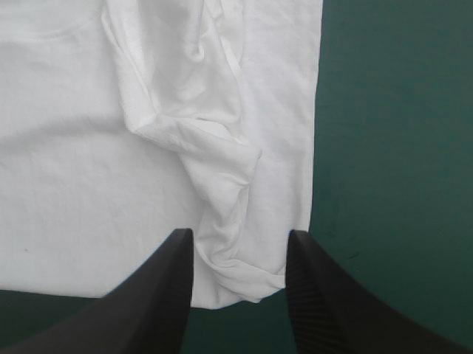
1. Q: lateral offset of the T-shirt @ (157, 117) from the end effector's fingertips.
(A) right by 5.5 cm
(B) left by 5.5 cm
B
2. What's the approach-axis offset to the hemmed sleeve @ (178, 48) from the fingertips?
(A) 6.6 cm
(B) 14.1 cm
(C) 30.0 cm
B
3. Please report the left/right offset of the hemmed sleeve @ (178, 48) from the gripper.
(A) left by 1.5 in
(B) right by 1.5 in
A
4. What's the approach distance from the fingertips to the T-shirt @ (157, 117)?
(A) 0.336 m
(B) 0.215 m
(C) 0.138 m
C
